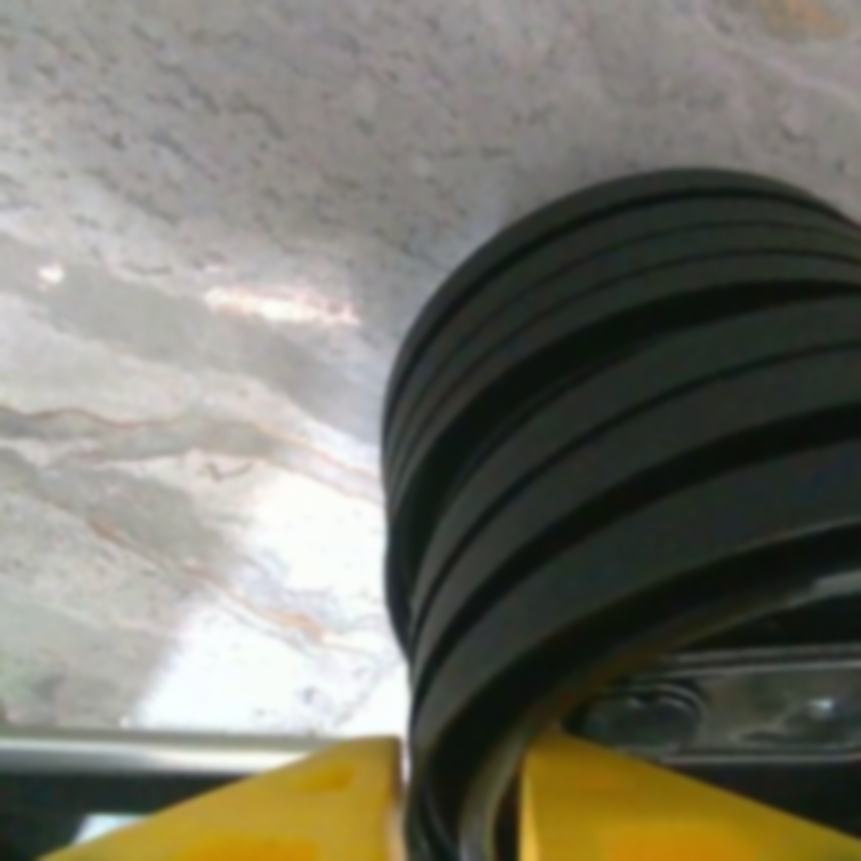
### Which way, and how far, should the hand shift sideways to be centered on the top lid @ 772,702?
Right 37 millimetres.

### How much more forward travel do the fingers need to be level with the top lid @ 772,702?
12 millimetres.

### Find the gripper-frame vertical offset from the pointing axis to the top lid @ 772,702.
Up 1 millimetre.

